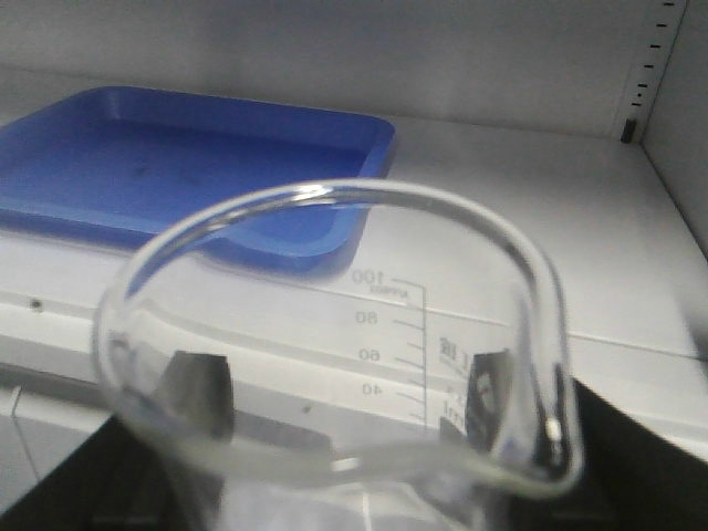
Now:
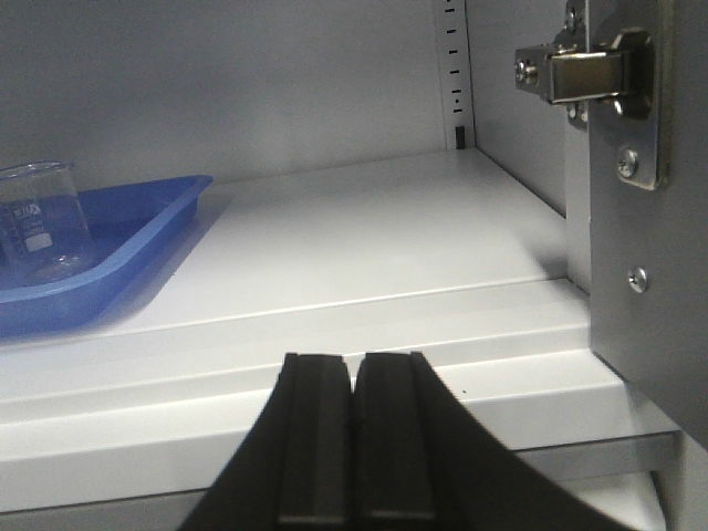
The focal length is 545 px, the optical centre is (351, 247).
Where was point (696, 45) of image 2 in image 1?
out of view
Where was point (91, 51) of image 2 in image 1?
out of view
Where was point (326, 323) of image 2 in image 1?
hidden
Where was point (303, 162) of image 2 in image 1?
[465, 113]
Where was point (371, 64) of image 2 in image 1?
[565, 36]
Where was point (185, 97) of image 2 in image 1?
[374, 25]
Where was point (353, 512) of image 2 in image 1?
on the gripper
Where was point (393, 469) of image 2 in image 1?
on the gripper
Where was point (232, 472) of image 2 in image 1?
on the gripper
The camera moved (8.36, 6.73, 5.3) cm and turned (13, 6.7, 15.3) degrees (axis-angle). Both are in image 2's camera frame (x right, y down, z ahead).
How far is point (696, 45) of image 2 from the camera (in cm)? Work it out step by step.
Same point in image 1: out of view, so can't triangulate
Estimated depth ≈ 13.5 cm
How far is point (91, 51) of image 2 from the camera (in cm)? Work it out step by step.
Same point in image 1: out of view, so can't triangulate
Estimated depth ≈ 57.2 cm
